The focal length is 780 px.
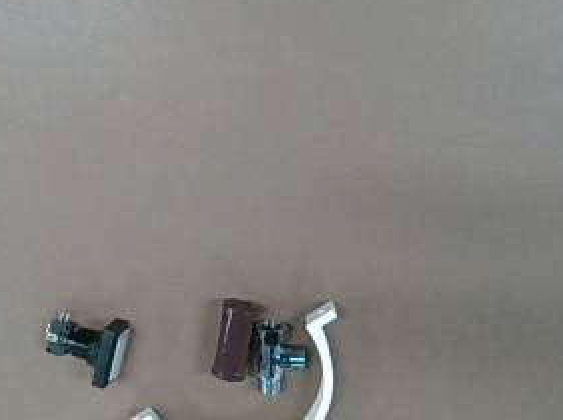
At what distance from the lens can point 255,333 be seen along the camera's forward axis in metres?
0.63

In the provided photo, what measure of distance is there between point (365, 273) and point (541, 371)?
6.64 inches

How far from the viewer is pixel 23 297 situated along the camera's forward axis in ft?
2.04

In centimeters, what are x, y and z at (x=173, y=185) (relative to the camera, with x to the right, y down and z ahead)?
(-8.7, -2.0, 61.5)

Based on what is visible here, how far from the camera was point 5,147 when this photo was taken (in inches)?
23.66

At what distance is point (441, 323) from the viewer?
64.8 centimetres

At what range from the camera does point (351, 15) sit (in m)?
0.60

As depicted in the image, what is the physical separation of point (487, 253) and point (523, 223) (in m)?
0.04

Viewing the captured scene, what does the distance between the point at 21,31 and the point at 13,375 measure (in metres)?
0.28

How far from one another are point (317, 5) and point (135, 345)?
0.31 metres

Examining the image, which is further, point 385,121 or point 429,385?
point 429,385

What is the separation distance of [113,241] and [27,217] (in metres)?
0.07

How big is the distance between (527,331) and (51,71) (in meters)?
0.44

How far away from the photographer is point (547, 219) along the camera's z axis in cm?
63.8

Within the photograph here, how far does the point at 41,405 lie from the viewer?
640 millimetres

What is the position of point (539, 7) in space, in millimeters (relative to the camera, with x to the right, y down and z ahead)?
(195, -155, 609)

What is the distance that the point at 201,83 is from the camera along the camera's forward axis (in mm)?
602

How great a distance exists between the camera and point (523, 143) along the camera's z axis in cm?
62.6

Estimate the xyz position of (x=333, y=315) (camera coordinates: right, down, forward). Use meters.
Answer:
(0.040, 0.083, 0.624)

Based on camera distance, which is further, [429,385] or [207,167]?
[429,385]
